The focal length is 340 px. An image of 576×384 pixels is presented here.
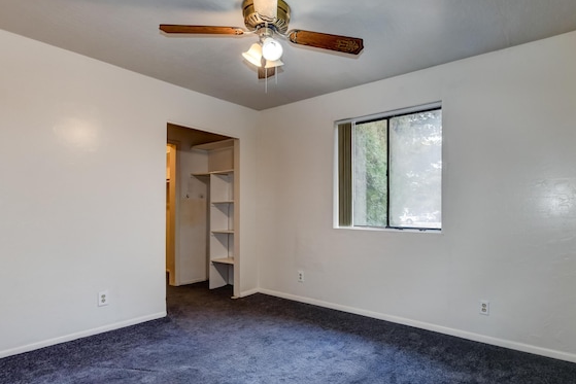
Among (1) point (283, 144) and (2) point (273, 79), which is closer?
(2) point (273, 79)

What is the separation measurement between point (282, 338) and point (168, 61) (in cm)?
271

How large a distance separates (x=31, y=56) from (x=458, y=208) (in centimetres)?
384

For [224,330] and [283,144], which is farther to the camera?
[283,144]

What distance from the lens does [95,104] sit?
310 centimetres

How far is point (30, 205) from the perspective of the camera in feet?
8.74

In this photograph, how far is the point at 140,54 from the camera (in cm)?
298

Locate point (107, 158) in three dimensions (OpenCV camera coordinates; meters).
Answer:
(-1.70, -0.32, 3.16)

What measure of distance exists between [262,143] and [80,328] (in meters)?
2.99

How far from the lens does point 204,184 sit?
5486 millimetres

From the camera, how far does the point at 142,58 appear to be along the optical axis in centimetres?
306

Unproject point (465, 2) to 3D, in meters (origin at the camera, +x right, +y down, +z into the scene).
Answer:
(1.15, -1.23, 2.33)

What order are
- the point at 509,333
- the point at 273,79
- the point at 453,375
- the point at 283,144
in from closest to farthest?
the point at 453,375
the point at 509,333
the point at 273,79
the point at 283,144

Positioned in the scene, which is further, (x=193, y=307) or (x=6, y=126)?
(x=193, y=307)

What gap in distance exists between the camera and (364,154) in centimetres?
399

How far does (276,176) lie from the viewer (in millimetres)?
4528

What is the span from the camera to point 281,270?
175 inches

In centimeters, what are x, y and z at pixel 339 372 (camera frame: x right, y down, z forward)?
(36, 127, 240)

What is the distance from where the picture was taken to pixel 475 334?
301cm

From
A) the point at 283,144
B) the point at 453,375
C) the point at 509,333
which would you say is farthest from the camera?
the point at 283,144

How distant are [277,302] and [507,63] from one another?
10.9 ft

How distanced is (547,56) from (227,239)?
4.17 meters

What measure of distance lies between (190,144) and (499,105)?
3.98 metres
